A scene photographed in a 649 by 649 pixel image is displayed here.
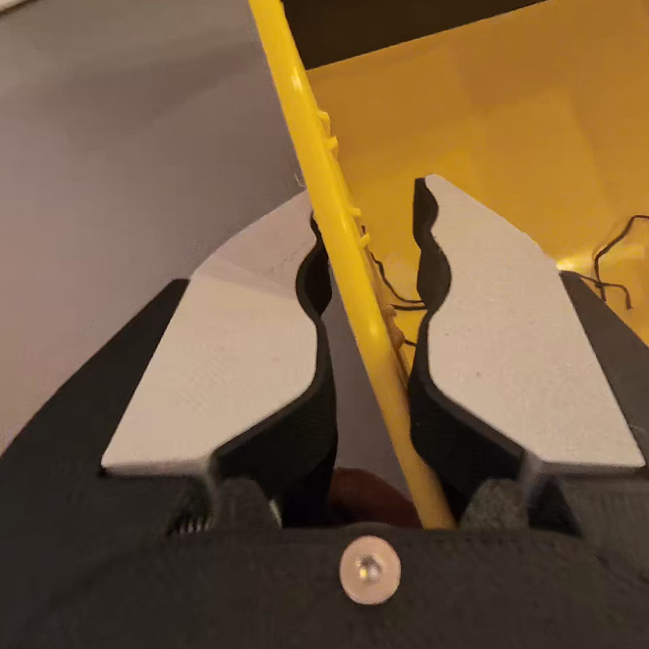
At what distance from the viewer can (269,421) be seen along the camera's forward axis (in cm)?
7.2

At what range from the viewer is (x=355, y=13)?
142 millimetres

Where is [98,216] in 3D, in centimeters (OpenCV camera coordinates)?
(-11.0, -5.6, 24.9)

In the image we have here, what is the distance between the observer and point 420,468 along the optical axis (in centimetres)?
10.4

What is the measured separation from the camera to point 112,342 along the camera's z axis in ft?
0.280

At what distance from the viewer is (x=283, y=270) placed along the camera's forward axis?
0.311ft

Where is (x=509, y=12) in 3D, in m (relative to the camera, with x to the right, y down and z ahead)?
(0.074, -0.125, 0.171)

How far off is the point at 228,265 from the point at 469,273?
46 millimetres

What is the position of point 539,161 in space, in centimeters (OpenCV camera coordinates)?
(8.5, -6.5, 17.8)

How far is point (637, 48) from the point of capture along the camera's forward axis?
173mm

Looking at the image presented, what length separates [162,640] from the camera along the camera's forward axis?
0.053 meters

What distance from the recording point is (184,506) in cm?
6.7

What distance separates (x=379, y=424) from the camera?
0.226 meters
